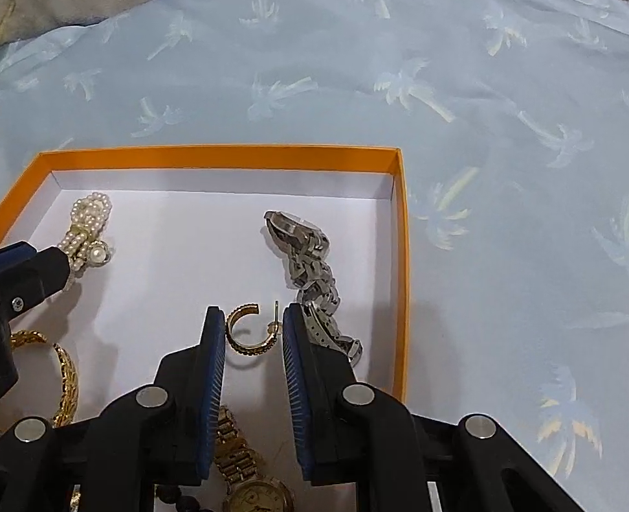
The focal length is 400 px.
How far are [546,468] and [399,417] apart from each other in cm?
9.3

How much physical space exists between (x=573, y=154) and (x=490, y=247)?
0.092 metres

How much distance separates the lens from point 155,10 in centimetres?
31.1

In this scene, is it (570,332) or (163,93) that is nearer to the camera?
(570,332)

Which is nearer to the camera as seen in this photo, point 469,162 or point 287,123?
point 469,162

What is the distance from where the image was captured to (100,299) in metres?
0.169

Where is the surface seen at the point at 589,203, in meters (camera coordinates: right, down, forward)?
(0.150, -0.024, 0.178)

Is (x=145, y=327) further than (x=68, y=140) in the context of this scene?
No

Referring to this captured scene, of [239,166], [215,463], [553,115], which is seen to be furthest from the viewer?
[553,115]

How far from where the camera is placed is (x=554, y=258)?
165mm

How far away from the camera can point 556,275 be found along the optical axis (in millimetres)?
160

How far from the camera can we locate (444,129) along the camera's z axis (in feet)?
0.712

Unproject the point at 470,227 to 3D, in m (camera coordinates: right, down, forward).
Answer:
(0.074, -0.012, 0.179)

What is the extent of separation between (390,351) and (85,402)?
0.124 meters

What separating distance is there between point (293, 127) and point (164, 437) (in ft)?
0.651

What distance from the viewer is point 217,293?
0.169 metres

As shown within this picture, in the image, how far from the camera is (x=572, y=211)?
0.177 metres

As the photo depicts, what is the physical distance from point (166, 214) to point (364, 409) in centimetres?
15.7

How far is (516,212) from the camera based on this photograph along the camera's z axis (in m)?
0.181

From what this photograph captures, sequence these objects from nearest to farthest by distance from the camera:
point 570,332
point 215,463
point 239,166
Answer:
point 215,463
point 570,332
point 239,166

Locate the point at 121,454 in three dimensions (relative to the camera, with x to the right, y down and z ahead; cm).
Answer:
(-3.3, 3.6, 5.9)

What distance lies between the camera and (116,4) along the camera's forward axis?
1.110ft

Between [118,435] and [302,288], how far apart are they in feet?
0.340
